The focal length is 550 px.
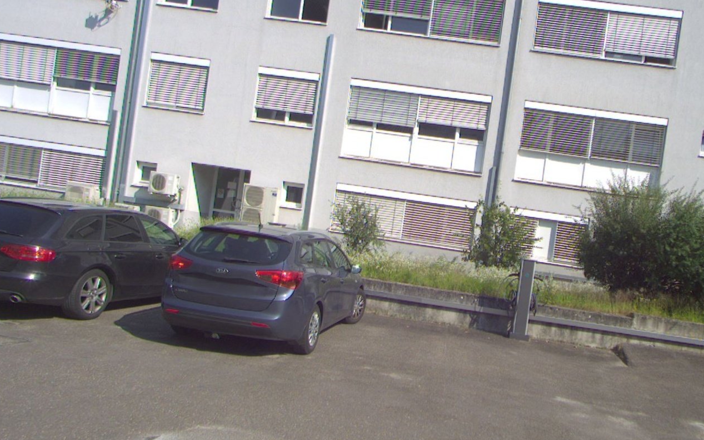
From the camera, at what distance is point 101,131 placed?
18264mm

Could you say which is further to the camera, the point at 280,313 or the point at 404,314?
the point at 404,314

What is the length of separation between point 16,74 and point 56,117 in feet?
6.01

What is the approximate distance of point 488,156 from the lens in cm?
1598

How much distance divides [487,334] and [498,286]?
1252 millimetres

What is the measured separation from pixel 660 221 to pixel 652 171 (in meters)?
5.16

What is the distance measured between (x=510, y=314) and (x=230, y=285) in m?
6.06

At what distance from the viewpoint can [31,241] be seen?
22.3 ft

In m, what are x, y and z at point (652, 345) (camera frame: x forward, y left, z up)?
(9.84, -5.77, -2.31)

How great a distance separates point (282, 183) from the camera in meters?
17.1

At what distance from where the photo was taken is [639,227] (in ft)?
35.4

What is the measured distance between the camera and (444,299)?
10.6 meters

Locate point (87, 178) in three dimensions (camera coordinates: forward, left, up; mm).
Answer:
(18388, 8144, 1211)

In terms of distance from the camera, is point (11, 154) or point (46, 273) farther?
point (11, 154)

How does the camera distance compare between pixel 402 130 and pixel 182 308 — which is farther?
pixel 402 130

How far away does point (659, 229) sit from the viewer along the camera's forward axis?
11.0m

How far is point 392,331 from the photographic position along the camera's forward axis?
9.19 m

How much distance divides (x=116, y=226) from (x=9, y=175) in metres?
12.7

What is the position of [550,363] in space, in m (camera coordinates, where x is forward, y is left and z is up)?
(7.99, -3.03, -2.11)

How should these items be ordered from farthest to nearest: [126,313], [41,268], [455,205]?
[455,205] → [126,313] → [41,268]

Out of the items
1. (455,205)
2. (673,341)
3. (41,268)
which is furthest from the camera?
(455,205)

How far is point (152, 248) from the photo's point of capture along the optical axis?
870 cm

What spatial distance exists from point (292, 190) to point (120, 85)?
20.2 ft
